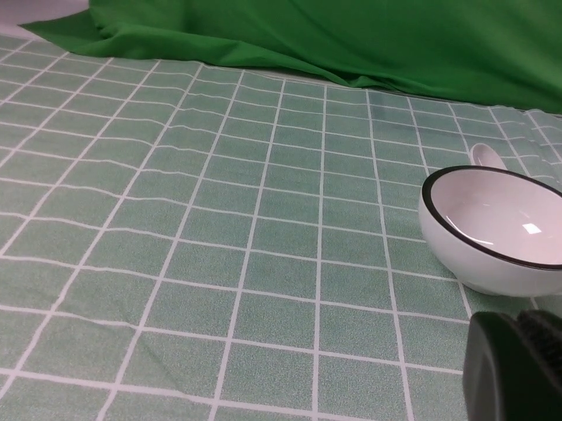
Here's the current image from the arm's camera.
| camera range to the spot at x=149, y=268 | 33.5cm. |
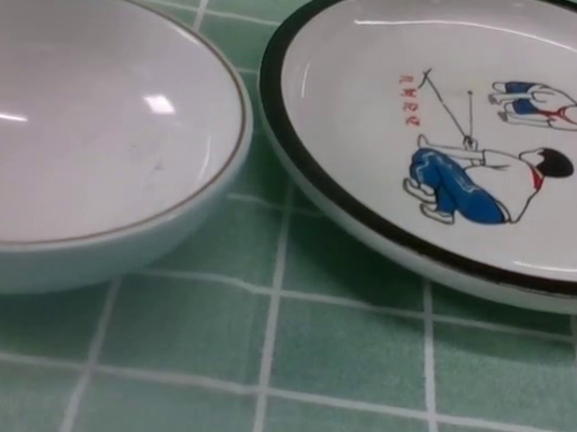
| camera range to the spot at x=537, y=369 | 26.9cm. |
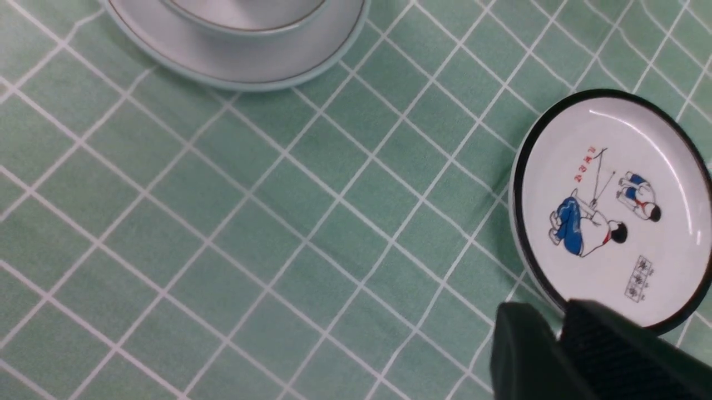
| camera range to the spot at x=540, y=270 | 35.3cm. |
